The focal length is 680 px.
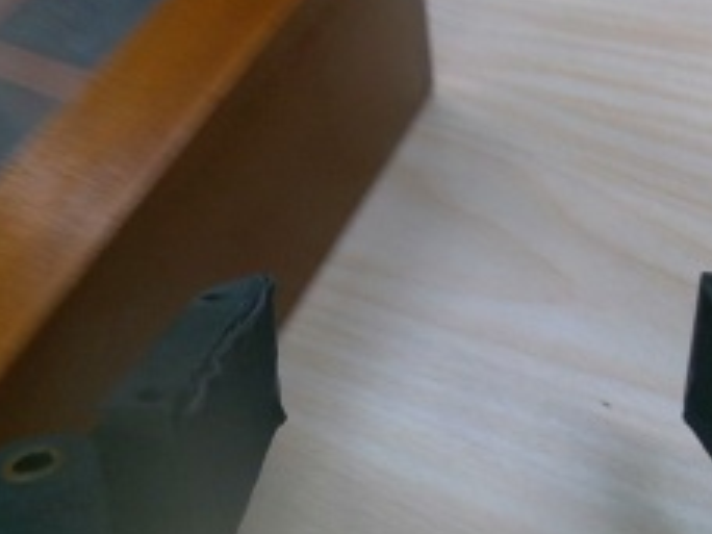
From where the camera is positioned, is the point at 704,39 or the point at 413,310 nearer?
the point at 413,310

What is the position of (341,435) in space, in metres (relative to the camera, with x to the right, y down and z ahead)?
(-0.003, 0.036, 0.145)

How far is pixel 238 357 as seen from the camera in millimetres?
83

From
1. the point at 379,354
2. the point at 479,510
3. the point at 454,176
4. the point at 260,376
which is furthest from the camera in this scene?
the point at 454,176

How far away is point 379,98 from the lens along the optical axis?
0.527 feet

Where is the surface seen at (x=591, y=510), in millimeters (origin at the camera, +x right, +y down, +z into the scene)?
(46, 48, 128)

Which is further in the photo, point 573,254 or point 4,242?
point 573,254

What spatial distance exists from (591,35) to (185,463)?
168 millimetres

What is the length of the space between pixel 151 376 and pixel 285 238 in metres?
0.08

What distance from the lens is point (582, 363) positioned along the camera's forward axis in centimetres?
14.2

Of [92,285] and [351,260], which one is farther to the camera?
[351,260]

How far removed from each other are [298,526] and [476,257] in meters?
0.07

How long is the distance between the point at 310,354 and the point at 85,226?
6.7cm

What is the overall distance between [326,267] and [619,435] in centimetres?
7.7

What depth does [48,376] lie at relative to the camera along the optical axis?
0.10 m

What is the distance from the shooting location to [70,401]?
0.345 ft

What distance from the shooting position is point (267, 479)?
0.471ft

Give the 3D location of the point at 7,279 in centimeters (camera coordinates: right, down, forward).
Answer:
(-4.8, 0.2, 9.8)

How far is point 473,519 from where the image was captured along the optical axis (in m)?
0.13

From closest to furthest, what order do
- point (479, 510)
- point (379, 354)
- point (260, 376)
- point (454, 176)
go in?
point (260, 376) → point (479, 510) → point (379, 354) → point (454, 176)

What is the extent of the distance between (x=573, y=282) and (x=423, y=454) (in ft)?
0.17

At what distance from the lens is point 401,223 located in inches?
6.64

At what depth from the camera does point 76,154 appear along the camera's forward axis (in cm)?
10.8
